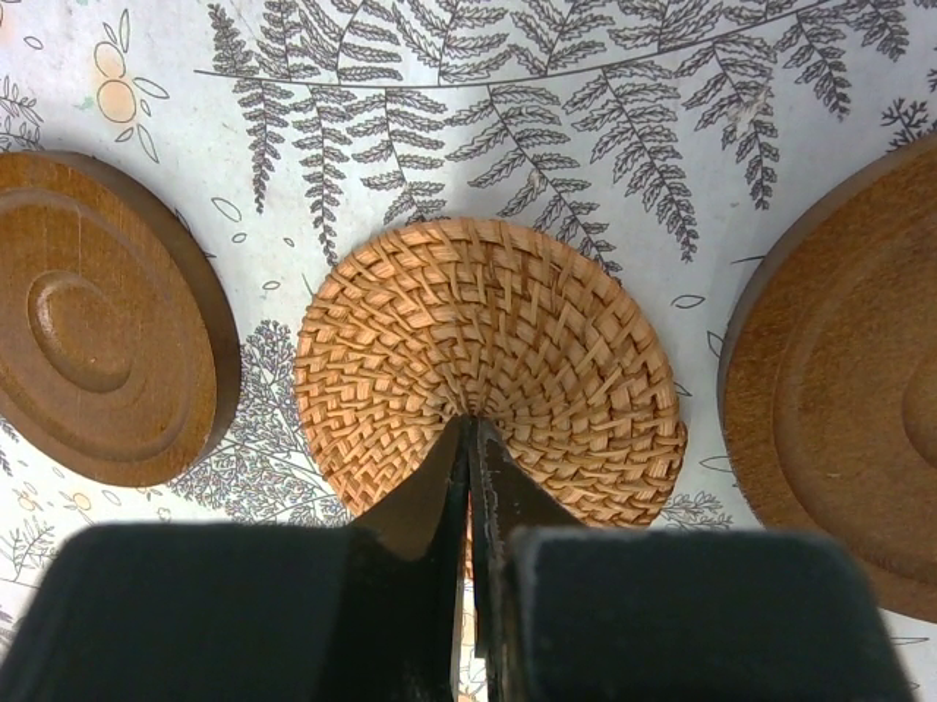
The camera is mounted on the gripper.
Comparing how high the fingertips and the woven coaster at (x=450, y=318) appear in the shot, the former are lower.
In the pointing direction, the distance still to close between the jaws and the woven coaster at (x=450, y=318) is 1.8 centimetres.
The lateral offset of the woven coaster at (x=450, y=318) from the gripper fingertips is 0.5 centimetres to the left.
